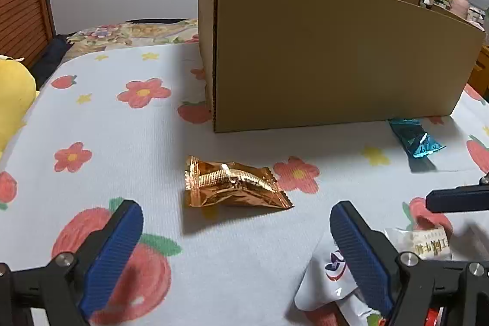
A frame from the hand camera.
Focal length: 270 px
Q1. If you pan a magnifier downward starting at the photo's top edge, which of the gold packet near (x=236, y=184) or the bar does it pass over first?
A1. The gold packet.

Q2. Rejecting the object shown higher in the frame, which of the bar or the gold packet near (x=236, y=184) would be chosen?
A2. The bar.

Q3. If the bar were knocked straight sideways toward the farther of the photo's left and right edges, which edge would it head for, right or left?
A3. Left.

Q4. Which half of the picture (right or left) would you mask so that the blue foil packet near (x=415, y=138) stays visible?
A4. Left.

Q5. In a mirror-image copy of the picture, is the gold packet near (x=236, y=184) farther left than the bar?
A5. No.

Q6. Towing the blue foil packet near (x=415, y=138) and the bar away from the lens together, is the bar the trailing one?
A6. Yes.

